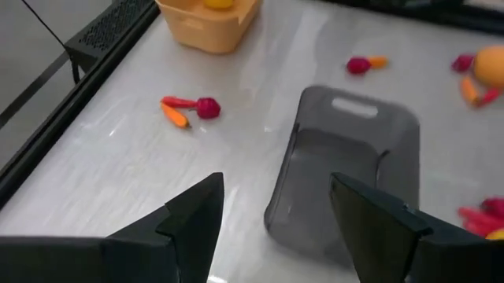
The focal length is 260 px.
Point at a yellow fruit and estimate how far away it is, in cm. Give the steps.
Pixel: (489, 60)
Edge pixels: (489, 47), (489, 86)
Size in the image = 86 − 47 = 39 px
Real size ≈ 6.2 cm
Depth = focal length × real size / size in the image = 260 × 6.2 / 39 = 41.3 cm
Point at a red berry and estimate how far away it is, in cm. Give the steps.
Pixel: (207, 106)
Edge pixels: (196, 108), (220, 108)
Size in the image = 220 − 196 = 24 px
Real size ≈ 3.4 cm
Depth = focal length × real size / size in the image = 260 × 3.4 / 24 = 36.8 cm
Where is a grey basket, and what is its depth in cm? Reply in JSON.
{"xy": [361, 145], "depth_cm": 36.2}
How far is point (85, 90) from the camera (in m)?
0.386
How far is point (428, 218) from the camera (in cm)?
6.6
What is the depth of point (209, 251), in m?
0.084
